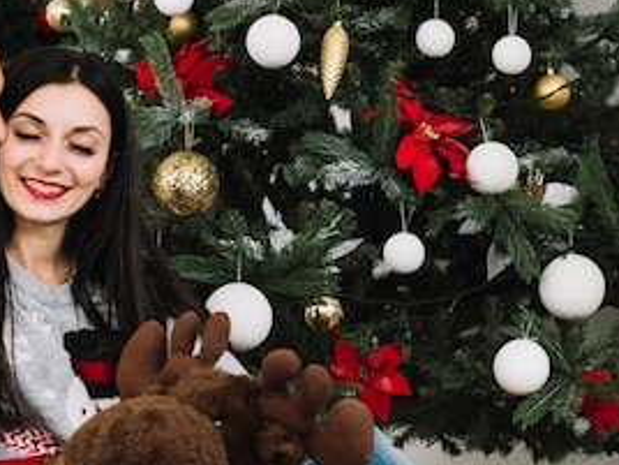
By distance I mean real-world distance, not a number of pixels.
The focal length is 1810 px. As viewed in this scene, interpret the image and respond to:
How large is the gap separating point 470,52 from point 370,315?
478mm

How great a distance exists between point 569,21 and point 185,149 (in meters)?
0.70

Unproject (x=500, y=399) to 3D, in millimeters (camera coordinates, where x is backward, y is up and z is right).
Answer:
(-3073, -283, 324)

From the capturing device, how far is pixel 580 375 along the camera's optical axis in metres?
2.81

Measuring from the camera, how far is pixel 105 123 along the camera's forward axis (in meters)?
2.04

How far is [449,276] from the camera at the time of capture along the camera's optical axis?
10.1ft

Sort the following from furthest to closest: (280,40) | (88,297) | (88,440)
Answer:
(280,40) → (88,297) → (88,440)

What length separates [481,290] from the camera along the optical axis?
9.95ft

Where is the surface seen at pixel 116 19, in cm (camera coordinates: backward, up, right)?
(-303, 35, -32)

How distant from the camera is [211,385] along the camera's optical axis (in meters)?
1.67

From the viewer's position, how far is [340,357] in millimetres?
2813

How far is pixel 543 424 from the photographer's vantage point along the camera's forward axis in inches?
123

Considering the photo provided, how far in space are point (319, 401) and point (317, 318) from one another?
1085mm

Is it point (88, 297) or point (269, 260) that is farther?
point (269, 260)

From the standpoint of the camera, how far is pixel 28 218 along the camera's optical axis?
6.52ft

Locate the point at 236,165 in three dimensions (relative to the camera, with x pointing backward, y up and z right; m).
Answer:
(-2.94, 0.11, -0.12)

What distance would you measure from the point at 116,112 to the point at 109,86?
33 millimetres

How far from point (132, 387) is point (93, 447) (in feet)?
0.39

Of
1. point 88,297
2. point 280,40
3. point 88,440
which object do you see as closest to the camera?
point 88,440

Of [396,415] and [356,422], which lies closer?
[356,422]

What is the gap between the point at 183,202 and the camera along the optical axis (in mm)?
2730

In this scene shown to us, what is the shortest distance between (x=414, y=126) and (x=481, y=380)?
0.43 m

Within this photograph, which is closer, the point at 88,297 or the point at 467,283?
the point at 88,297
